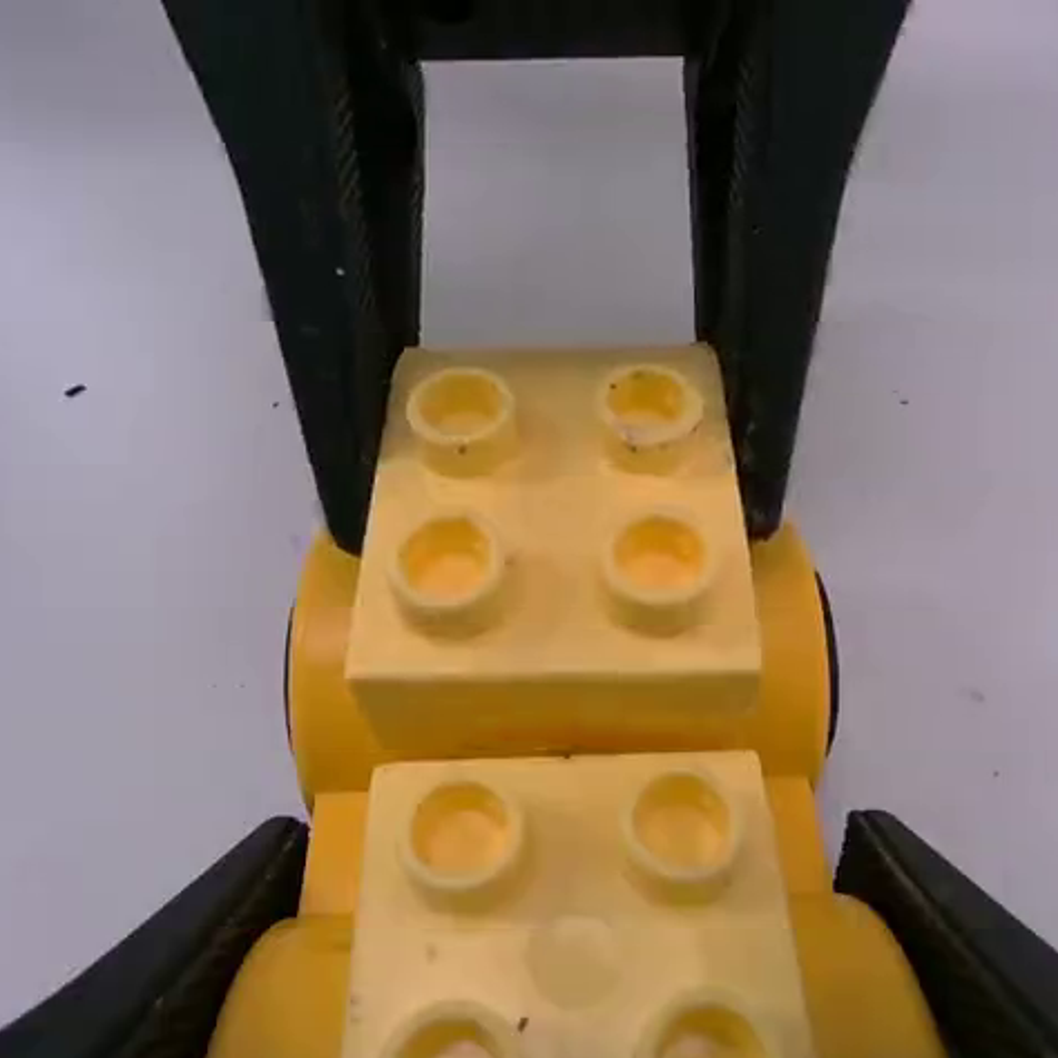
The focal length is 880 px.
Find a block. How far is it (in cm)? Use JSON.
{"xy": [570, 914], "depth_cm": 6.2}
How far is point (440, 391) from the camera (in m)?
0.080
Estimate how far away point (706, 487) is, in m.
0.076
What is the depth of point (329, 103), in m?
0.069
